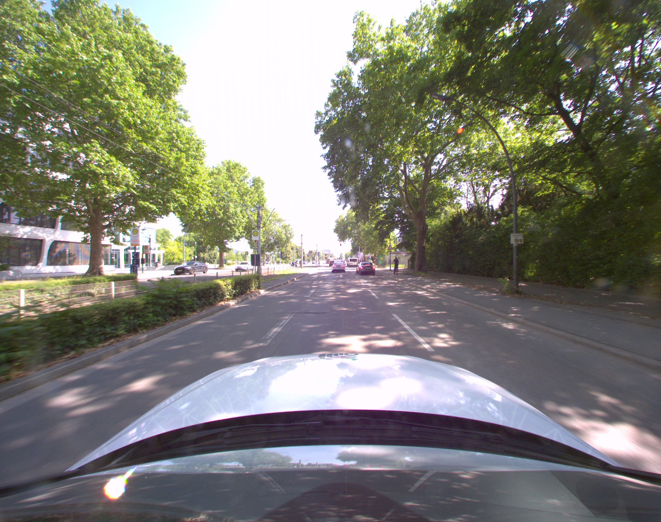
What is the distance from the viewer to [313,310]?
25.2ft

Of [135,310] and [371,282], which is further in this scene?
[371,282]

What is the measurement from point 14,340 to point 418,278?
19278mm

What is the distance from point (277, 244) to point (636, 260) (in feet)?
244

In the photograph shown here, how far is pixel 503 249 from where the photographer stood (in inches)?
615

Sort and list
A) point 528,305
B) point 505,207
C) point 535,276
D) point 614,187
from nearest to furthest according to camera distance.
point 528,305 < point 614,187 < point 535,276 < point 505,207

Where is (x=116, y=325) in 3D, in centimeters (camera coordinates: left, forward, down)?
(444, 502, 132)

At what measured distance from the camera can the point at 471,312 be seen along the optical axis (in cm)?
760

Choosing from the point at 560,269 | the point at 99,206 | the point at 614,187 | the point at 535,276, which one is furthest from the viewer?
the point at 99,206

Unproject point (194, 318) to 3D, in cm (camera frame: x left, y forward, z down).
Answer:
(387, 682, 160)

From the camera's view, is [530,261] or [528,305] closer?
[528,305]

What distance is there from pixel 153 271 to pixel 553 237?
41.4 meters

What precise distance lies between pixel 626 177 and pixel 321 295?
11490 mm

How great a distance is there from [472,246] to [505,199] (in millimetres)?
5143

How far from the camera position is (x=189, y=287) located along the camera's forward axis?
748 centimetres

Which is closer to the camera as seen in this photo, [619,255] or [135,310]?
[135,310]

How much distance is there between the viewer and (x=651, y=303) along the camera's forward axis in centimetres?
759

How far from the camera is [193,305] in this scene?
7.48 m

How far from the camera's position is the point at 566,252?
1130 centimetres

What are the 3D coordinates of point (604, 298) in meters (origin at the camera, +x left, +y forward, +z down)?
(-9.36, 8.61, 1.34)

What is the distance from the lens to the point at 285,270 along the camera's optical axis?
3658cm

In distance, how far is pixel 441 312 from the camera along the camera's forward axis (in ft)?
24.6

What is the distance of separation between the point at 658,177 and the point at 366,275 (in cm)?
2053
